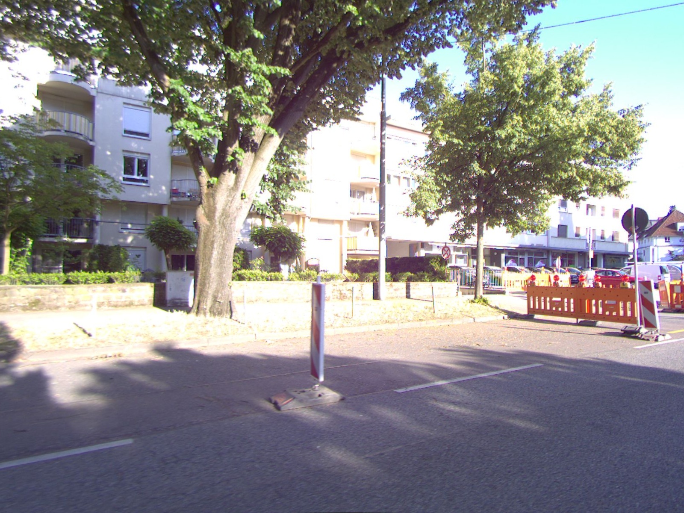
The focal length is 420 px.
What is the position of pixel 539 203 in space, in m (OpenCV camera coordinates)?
(8.36, -2.14, 17.67)

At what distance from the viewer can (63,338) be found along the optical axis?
8058 mm

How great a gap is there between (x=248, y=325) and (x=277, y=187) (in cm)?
381

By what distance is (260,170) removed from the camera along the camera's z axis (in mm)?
10962

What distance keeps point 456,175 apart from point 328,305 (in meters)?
11.2

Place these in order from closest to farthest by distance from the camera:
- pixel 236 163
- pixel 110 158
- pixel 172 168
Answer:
1. pixel 236 163
2. pixel 110 158
3. pixel 172 168

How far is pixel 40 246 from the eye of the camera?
23075 mm

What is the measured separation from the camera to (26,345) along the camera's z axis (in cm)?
755

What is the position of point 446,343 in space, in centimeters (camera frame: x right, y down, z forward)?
(214, 171, 857)

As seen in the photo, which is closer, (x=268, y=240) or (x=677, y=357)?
(x=677, y=357)

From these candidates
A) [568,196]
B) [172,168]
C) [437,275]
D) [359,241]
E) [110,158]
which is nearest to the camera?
[568,196]

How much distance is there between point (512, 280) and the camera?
72.6 ft

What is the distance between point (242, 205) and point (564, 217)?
1818 inches

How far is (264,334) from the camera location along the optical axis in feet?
30.8

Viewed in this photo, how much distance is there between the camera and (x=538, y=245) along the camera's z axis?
44396mm

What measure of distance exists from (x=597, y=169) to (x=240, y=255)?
17.7 meters

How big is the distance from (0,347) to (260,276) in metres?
8.30

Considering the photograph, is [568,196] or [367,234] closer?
[568,196]

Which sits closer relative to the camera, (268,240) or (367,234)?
(268,240)

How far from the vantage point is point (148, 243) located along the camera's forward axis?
2558 cm

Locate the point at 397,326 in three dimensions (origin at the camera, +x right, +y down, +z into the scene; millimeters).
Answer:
(1497, 1801, 11253)

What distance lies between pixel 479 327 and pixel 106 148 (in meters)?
22.4

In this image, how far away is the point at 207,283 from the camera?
10.2m
